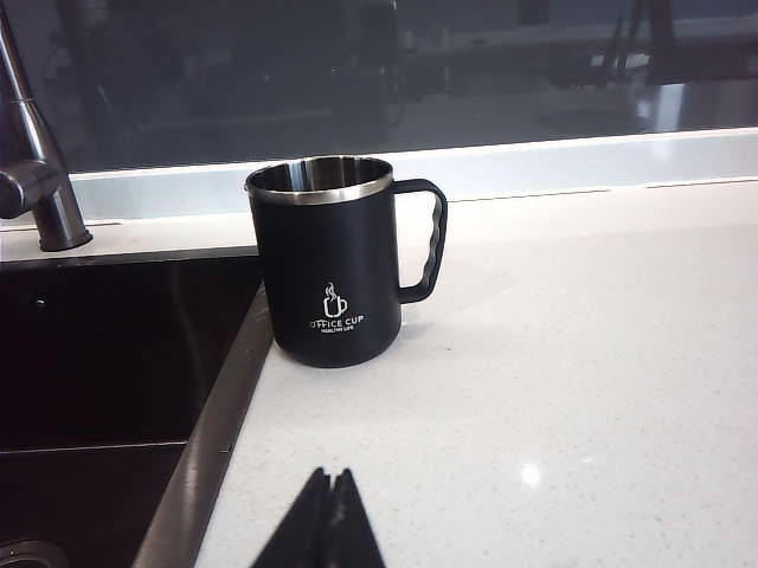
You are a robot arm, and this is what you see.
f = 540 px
(1) What's the actual width across the mug in millimetres?
Solution: 114 mm
(2) The mug is how far from the camera in millimetres?
Solution: 290 mm
